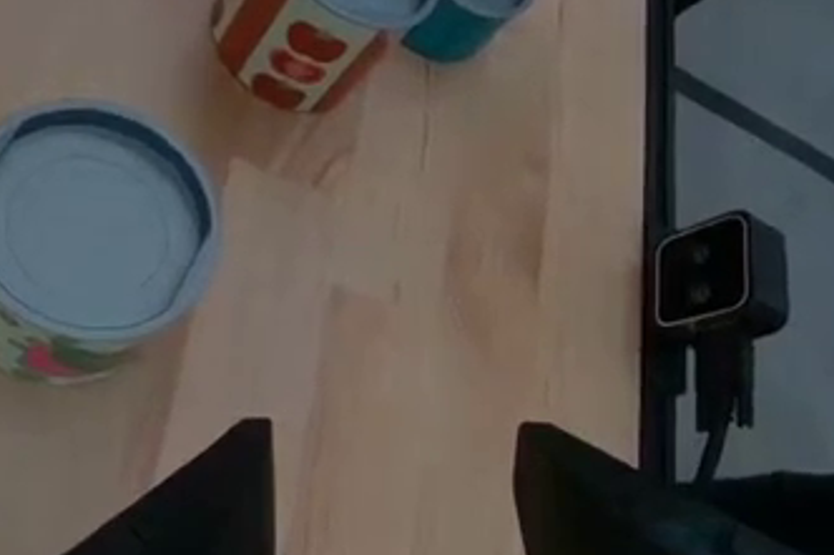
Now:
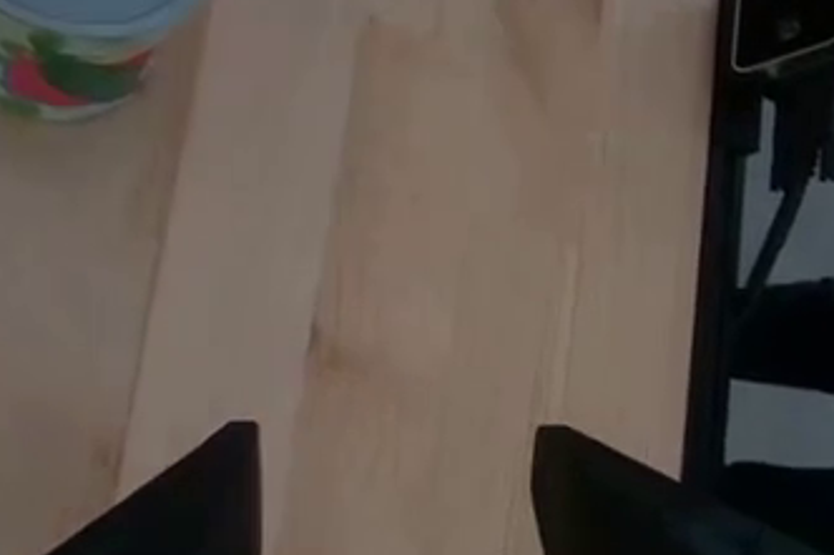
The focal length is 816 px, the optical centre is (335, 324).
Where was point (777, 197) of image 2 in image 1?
[703, 437]
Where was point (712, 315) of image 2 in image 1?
hidden
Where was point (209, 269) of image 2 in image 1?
hidden
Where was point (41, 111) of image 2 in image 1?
[50, 379]
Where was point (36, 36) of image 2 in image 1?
[55, 338]
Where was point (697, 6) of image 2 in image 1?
[622, 266]
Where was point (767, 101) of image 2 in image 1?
[690, 348]
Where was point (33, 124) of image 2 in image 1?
[42, 387]
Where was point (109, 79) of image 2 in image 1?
[110, 359]
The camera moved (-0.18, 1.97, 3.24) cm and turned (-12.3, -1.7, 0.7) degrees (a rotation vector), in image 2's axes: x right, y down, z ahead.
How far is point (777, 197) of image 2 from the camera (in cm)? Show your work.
In image 1: (703, 437)
Lens distortion: small
With the camera's turn undone = (703, 437) rotated by (12.3, 1.7, -0.7) degrees = (731, 257)
Disparity in y = 257 - 197 = 60 px
Pixels from centre = 257 - 324 = -67 px
Depth = (focal length * move down - pixels from centre * move ahead) / disparity = (816 * 1.97 - (-67) * 3.24) / 60 = (1607.52 - (-217.08)) / 60 = 1824.6 / 60 = 30.4 cm
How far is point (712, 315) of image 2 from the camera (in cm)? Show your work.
In image 1: hidden, so can't triangulate
Estimated depth ~ 30.3 cm
